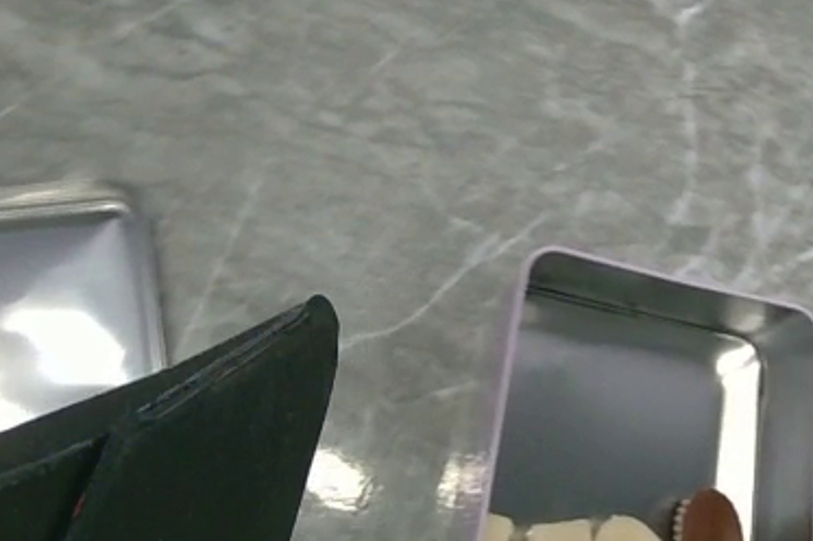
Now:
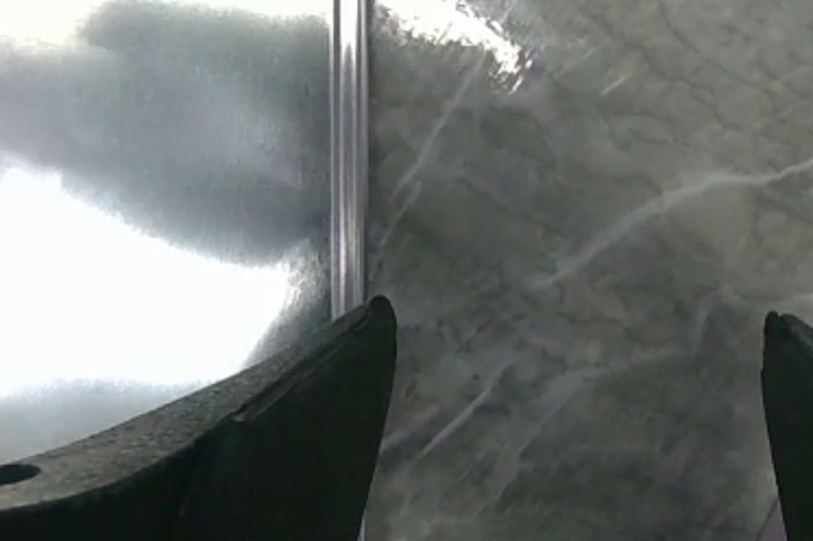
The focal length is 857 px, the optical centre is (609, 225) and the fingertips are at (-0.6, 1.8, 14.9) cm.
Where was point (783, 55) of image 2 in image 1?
[382, 264]
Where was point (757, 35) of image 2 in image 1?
[364, 257]
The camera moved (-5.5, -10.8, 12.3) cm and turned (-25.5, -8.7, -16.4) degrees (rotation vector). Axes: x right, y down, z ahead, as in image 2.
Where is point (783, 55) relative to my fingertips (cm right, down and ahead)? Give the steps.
Same point in image 1: (382, 264)
Lens distortion: small
With the camera's turn undone = (382, 264) rotated by (25.5, 8.7, 16.4) degrees = (558, -182)
Parallax in y = -182 - 55 = -237 px
Pixels from centre = -182 - 225 = -407 px
Depth = (focal length * move down - pixels from centre * move ahead) / parallax = (857 * (-10.8) - (-407) * 12.3) / (-237) = (-9255.6 - (-5006.1)) / (-237) = -4249.5 / (-237) = 17.9 cm
Right of the camera = (x - centre x) * depth / focal length = (783 - 609) * 17.9 / 857 = 3.6 cm
Down from the camera = (y - centre y) * depth / focal length = (55 - 225) * 17.9 / 857 = -3.6 cm
Offset = (right, down, depth) - fingertips = (3.6, -3.6, 17.9) - (-0.6, 1.8, 14.9) = (4.2, -5.4, 3.0) cm
If I closed now, would that point be between the fingertips? no
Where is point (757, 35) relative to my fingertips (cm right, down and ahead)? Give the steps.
Same point in image 1: (364, 257)
Lens distortion: small
With the camera's turn undone = (364, 257) rotated by (25.5, 8.7, 16.4) degrees = (541, -195)
Parallax in y = -195 - 35 = -230 px
Pixels from centre = -195 - 225 = -420 px
Depth = (focal length * move down - pixels from centre * move ahead) / parallax = (857 * (-10.8) - (-420) * 12.3) / (-230) = (-9255.6 - (-5166)) / (-230) = -4089.6 / (-230) = 17.8 cm
Right of the camera = (x - centre x) * depth / focal length = (757 - 609) * 17.8 / 857 = 3.1 cm
Down from the camera = (y - centre y) * depth / focal length = (35 - 225) * 17.8 / 857 = -3.9 cm
Offset = (right, down, depth) - fingertips = (3.1, -3.9, 17.8) - (-0.6, 1.8, 14.9) = (3.7, -5.7, 2.9) cm
If I closed now, would that point be between the fingertips? no
